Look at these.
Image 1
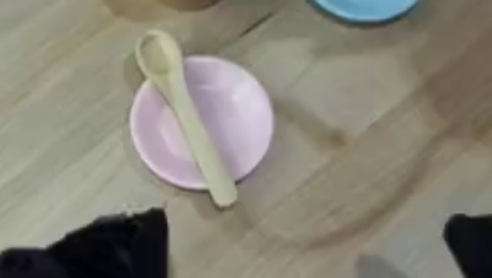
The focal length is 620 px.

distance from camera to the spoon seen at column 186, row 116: 33.5 centimetres
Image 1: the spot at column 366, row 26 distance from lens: 38.7 centimetres
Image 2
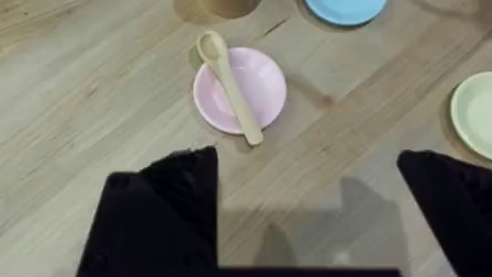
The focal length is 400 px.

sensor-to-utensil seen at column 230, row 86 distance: 33.4 centimetres
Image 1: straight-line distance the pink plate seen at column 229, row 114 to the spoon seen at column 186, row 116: 2.8 centimetres
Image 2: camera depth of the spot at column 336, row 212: 32.5 centimetres
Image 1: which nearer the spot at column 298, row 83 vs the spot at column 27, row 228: The spot at column 27, row 228
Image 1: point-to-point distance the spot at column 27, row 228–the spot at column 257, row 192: 12.7 centimetres
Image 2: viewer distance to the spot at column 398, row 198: 33.2 centimetres
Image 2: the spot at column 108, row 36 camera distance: 36.1 centimetres
